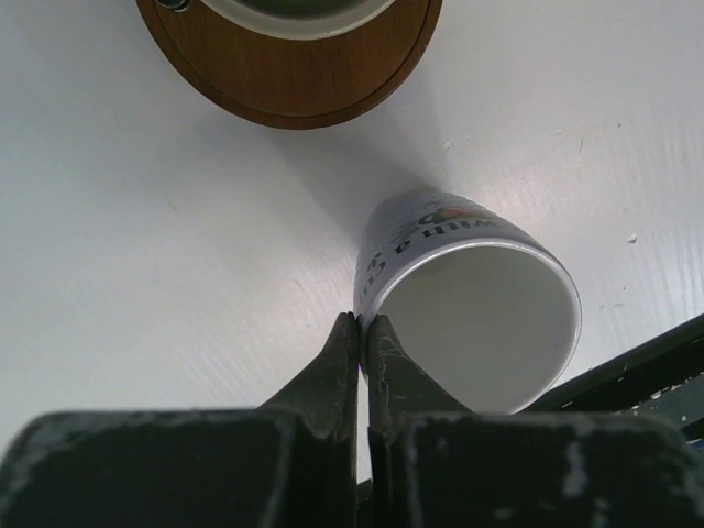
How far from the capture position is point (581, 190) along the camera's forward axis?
0.224 m

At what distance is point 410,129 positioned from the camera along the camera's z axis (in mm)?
201

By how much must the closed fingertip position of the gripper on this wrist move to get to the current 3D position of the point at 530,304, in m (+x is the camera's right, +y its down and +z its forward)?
(0.056, -0.005, 0.008)

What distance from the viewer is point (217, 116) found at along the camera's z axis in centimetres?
18.9

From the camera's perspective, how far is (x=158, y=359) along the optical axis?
22.8 centimetres

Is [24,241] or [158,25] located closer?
[158,25]

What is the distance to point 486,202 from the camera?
0.719ft

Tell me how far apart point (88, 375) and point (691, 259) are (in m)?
0.315

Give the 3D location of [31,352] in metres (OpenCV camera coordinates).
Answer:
(-0.145, 0.040, 0.218)

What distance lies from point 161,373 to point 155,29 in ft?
0.501

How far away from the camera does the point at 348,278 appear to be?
8.84 inches

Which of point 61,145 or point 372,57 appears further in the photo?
point 61,145

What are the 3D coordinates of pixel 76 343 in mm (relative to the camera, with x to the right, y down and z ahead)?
(-125, 36, 219)

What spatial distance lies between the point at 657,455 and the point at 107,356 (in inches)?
9.32

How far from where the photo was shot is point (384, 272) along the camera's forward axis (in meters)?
0.136

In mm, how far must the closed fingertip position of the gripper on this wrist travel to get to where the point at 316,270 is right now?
76

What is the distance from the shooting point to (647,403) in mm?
285

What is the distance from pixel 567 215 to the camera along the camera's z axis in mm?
228

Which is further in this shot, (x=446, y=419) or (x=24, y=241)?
(x=24, y=241)

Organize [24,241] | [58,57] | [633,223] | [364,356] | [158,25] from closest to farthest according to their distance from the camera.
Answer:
[364,356] → [158,25] → [58,57] → [24,241] → [633,223]

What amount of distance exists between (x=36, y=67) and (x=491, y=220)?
0.170 m

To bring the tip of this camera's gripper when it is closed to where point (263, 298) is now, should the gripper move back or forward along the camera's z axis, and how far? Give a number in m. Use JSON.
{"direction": "forward", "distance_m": 0.074}

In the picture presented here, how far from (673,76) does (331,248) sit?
0.174m

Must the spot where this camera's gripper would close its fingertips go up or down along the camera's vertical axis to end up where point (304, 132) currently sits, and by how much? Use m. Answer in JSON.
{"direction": "up", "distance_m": 0.072}

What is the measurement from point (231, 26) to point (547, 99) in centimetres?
13.5

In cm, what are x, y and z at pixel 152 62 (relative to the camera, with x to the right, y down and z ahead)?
(-7.4, -7.5, 17.9)

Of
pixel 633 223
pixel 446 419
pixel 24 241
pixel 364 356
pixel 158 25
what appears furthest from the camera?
pixel 633 223
